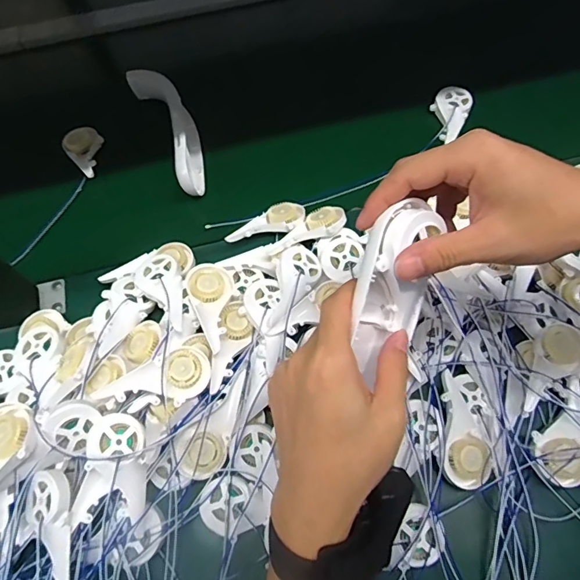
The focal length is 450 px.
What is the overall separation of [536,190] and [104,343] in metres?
0.35

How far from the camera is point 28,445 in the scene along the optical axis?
0.34 m

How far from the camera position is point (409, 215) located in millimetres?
260

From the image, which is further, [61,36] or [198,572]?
[61,36]

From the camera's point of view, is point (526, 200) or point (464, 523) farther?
point (464, 523)

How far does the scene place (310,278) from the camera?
0.43 metres

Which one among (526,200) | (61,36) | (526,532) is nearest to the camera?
(526,200)

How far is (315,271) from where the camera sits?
1.434ft

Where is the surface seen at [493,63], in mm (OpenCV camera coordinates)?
(1016, -1133, 2234)

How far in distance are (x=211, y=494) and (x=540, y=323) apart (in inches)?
12.93

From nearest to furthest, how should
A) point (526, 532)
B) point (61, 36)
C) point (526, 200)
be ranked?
point (526, 200), point (526, 532), point (61, 36)

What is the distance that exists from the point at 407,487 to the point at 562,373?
20.1cm

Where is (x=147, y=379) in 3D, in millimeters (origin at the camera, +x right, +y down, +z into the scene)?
(-120, 76, 376)

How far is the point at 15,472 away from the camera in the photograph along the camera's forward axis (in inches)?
13.74

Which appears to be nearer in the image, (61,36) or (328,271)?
(328,271)

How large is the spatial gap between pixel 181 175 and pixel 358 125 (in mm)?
250

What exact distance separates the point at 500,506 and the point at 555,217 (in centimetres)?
24.7

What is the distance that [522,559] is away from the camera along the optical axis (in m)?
0.35

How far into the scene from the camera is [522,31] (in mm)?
2039

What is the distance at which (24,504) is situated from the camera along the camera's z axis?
35.1 centimetres

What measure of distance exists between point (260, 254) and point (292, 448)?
23.0 cm

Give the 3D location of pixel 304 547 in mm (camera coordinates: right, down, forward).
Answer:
(8, 141, 244)

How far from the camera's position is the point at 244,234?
462 mm
